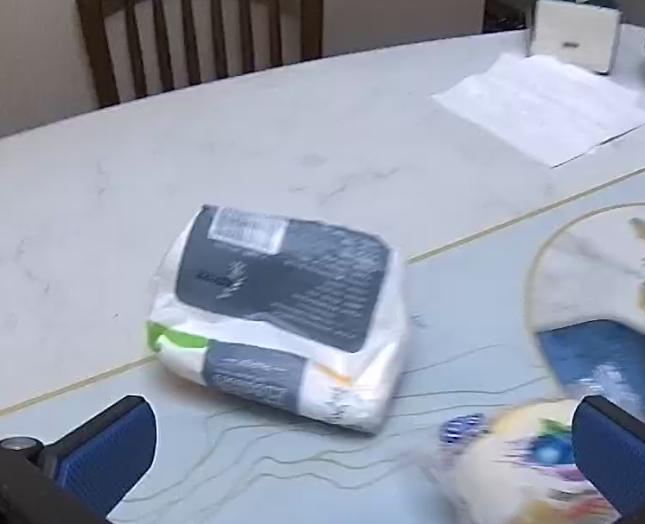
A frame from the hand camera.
**How far is it from the tissue pack at 284,316 over to the spot at pixel 54,389? Use centimetres.**
Around 12.7 cm, point to point.

**quick check: the spot at pixel 619,457 or the tissue pack at 284,316 closer to cam?**
The spot at pixel 619,457 is closer.

**Compute the depth of the spot at pixel 288,206 in camera coordinates. Use centimetres.**
The spot at pixel 288,206 sits about 42.5 cm away.

